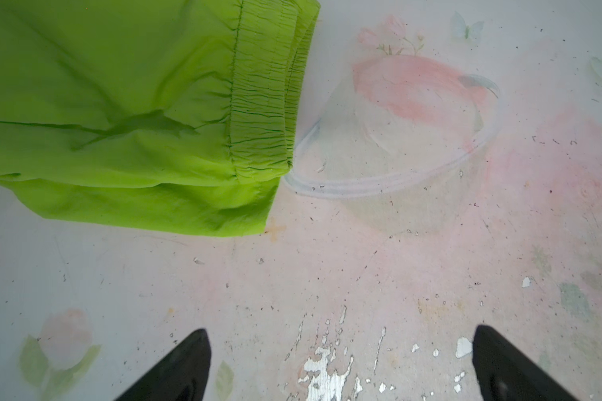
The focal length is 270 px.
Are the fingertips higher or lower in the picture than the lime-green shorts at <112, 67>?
lower
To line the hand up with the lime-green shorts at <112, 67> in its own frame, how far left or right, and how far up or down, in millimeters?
196 millimeters to the left / 67 millimeters up
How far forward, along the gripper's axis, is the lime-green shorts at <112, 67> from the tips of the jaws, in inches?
7.6 inches
